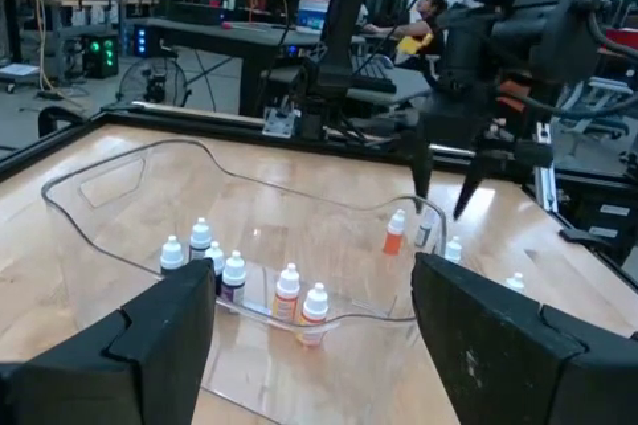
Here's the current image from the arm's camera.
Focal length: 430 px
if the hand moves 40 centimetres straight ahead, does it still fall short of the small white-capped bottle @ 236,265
nope
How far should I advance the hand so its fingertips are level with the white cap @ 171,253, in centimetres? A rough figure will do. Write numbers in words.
twenty-five centimetres
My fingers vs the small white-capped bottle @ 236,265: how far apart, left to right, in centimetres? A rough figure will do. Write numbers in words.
four centimetres left
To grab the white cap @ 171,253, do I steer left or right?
left
